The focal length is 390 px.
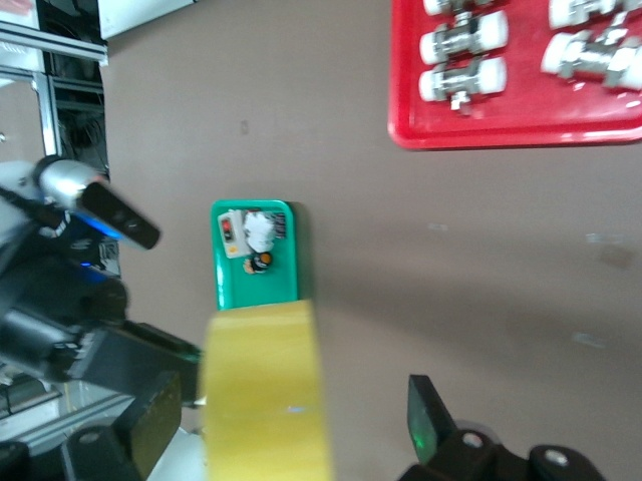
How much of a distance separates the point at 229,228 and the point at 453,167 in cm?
49.1

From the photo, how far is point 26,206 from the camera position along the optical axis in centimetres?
20.6

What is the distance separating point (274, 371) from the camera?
0.164 m

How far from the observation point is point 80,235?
0.234m

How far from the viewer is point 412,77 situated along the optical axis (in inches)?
22.69

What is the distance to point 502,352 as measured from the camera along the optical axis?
563 mm

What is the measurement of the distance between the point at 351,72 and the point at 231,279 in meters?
0.534

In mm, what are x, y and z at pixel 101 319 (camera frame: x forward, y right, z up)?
(214, -123, -43)

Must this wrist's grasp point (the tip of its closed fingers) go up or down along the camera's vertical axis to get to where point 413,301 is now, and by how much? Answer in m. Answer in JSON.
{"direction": "down", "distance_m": 0.038}

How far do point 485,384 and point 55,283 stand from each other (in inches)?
22.77

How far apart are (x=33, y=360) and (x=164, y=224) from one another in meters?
0.989

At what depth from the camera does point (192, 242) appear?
1046 millimetres

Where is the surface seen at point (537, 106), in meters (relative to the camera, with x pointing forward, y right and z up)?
(0.485, 0.269, 0.171)

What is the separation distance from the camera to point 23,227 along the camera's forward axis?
0.673 feet

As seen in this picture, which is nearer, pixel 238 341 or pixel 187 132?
pixel 238 341

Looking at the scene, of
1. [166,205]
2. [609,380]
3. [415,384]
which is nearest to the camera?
[415,384]

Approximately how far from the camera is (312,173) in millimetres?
744

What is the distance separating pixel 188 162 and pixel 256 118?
0.284 m

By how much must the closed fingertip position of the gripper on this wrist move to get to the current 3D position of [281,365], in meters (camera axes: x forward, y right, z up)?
(0.002, -0.007, 0.007)

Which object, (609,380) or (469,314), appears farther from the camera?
(469,314)

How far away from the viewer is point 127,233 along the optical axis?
260 millimetres

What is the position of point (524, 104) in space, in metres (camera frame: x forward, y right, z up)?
(0.493, 0.257, 0.176)

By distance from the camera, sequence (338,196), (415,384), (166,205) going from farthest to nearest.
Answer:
(166,205), (338,196), (415,384)

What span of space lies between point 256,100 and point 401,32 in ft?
1.183

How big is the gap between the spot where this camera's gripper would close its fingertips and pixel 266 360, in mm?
17

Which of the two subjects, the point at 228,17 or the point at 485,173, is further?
the point at 228,17

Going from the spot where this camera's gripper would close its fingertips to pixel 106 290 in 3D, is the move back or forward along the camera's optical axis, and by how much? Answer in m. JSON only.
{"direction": "forward", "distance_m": 0.055}
